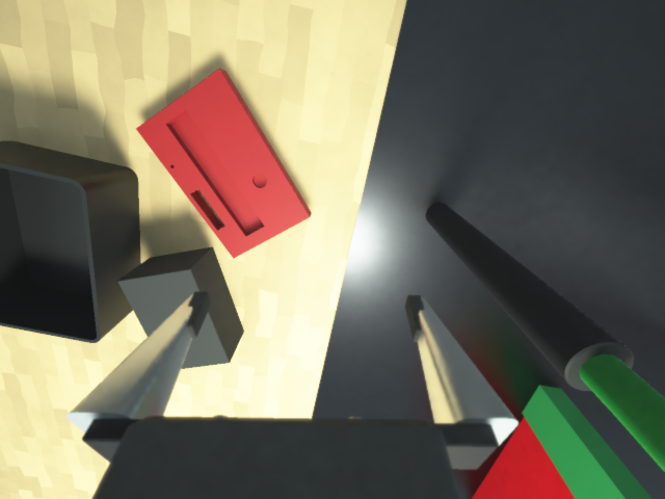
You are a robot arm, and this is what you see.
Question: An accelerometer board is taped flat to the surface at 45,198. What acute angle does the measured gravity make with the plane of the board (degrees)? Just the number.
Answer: 90

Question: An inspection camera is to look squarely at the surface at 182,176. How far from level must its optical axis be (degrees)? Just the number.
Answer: 90

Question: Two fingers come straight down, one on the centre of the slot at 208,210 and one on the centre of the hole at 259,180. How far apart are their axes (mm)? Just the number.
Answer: 71

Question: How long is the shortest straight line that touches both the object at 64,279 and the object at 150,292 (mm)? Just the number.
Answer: 12

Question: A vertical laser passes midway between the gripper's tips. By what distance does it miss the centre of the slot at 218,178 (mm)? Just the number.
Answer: 121

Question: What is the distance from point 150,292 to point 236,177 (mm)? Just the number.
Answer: 162

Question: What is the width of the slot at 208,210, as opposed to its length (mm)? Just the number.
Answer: 12

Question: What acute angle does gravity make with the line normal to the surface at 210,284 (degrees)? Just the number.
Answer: 90

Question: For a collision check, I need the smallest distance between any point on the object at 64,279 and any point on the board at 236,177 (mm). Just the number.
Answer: 44

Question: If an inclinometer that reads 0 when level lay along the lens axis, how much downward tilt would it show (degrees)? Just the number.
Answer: 67

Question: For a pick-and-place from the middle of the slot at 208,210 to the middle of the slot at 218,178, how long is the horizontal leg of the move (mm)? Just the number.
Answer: 40

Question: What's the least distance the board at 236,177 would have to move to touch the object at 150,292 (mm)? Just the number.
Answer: 23

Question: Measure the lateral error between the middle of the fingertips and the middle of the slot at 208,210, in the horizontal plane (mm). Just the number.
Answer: 138

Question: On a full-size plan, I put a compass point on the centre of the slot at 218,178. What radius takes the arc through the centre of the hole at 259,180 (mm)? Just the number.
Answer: 46

